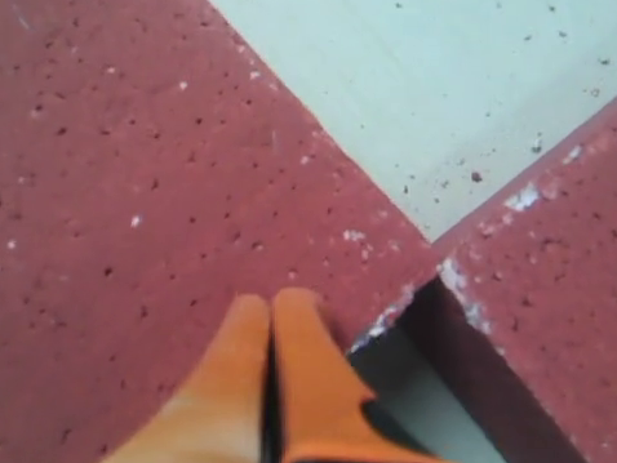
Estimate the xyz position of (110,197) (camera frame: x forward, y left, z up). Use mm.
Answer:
(129, 41, 7)

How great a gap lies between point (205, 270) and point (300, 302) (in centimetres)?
2.5

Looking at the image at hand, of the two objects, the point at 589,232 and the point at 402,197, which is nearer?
the point at 589,232

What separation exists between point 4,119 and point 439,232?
0.403 ft

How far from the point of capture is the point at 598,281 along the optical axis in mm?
144

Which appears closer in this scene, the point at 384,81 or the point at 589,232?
the point at 589,232

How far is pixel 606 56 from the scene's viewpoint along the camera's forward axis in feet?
0.70

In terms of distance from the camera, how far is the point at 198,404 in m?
0.08

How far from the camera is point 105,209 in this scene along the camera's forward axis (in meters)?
0.13

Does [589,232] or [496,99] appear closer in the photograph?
[589,232]

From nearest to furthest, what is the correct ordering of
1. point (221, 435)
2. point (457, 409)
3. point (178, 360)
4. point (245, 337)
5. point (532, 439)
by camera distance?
point (221, 435) < point (245, 337) < point (178, 360) < point (532, 439) < point (457, 409)

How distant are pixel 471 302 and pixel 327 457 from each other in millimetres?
76

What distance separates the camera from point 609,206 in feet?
0.48

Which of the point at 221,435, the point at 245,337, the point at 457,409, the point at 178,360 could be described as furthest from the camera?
the point at 457,409

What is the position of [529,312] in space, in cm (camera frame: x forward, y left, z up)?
(14.0, -4.7, -1.7)

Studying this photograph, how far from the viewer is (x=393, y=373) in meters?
0.18

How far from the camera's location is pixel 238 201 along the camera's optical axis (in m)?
0.13

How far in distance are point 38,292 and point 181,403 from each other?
0.187 feet

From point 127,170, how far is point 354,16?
10.7 centimetres

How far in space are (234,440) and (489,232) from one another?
0.09m

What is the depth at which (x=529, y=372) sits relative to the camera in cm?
13.8

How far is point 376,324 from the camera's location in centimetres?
13.1

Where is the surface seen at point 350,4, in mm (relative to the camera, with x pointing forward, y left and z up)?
(204, -14, 74)
